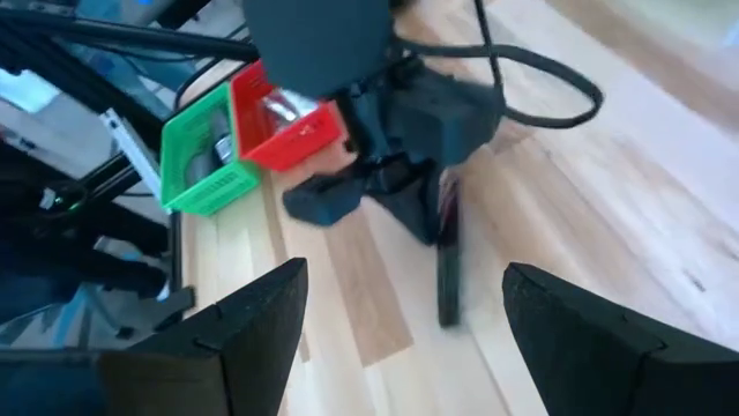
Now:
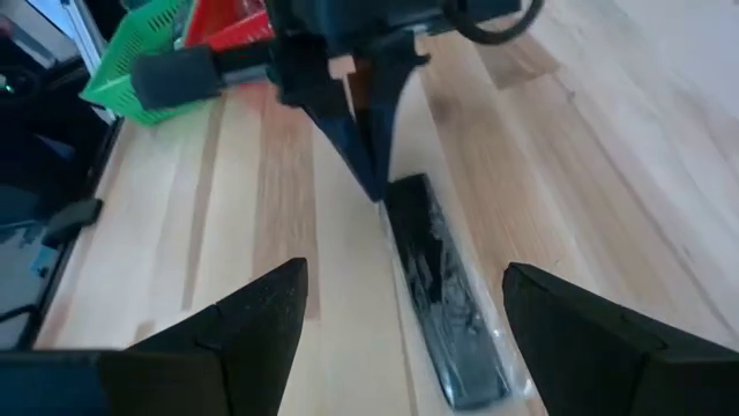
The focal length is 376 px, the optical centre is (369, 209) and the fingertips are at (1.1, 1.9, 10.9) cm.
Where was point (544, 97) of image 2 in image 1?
[529, 155]
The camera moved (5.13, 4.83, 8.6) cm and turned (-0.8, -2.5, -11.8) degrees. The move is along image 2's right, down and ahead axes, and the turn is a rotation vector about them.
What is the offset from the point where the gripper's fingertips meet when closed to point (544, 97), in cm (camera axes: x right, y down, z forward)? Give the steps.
In image 1: (529, 155)
Lens distortion: small
Without the rotation = (529, 155) rotated by (0.8, 2.5, 11.8) degrees = (557, 185)
Parallax in y = 185 - 97 = 88 px
Pixels from centre = 185 - 209 = -24 px
Depth = (focal length * move down - pixels from centre * move ahead) / parallax = (376 * 4.83 - (-24) * 8.6) / 88 = (1816.08 - (-206.4)) / 88 = 2022.48 / 88 = 23.0 cm
Right of the camera = (x - centre x) * depth / focal length = (544 - 369) * 23.0 / 376 = 10.7 cm
Down from the camera = (y - centre y) * depth / focal length = (97 - 209) * 23.0 / 376 = -6.9 cm
Offset = (right, down, depth) - fingertips = (10.7, -6.9, 23.0) - (1.1, 1.9, 10.9) = (9.6, -8.8, 12.1) cm
Would the fingertips close on that exact spot? no
